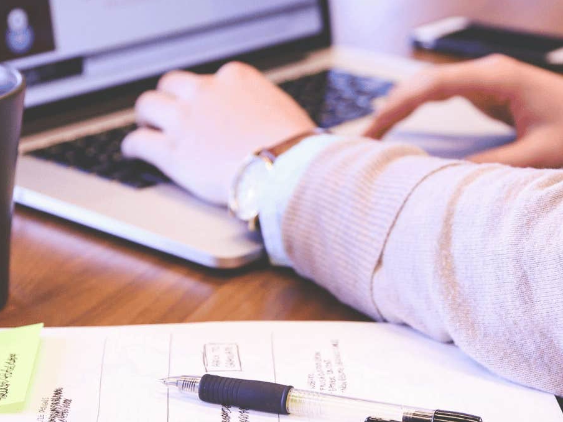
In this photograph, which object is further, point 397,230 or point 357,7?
point 357,7

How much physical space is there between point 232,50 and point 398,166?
1.40ft

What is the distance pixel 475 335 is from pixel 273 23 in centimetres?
57

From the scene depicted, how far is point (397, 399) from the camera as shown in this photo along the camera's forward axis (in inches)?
19.6

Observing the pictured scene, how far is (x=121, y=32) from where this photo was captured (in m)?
0.90

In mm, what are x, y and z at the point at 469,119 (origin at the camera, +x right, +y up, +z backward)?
(164, 80, -874)

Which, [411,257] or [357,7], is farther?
[357,7]

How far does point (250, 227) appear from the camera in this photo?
0.65m

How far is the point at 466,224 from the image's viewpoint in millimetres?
539

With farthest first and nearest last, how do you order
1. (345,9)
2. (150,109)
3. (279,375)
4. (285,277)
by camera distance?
(345,9), (150,109), (285,277), (279,375)

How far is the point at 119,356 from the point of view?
1.75 ft

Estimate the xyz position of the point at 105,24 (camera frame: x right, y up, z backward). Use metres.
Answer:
(-0.15, 0.16, -0.89)

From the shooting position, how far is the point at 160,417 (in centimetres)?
48

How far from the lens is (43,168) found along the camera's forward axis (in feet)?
2.54

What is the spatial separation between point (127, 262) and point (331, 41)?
49 cm

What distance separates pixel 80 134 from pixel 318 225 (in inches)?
12.2

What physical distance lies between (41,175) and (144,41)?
0.21 metres

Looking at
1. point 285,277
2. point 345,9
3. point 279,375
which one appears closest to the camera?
point 279,375

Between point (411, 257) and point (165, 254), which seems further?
point (165, 254)

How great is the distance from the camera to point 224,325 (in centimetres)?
56

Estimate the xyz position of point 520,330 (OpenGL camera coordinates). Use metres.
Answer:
(0.12, -0.06, -0.50)

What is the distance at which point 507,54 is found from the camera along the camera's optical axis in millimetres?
1084

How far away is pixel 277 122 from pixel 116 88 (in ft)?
0.78
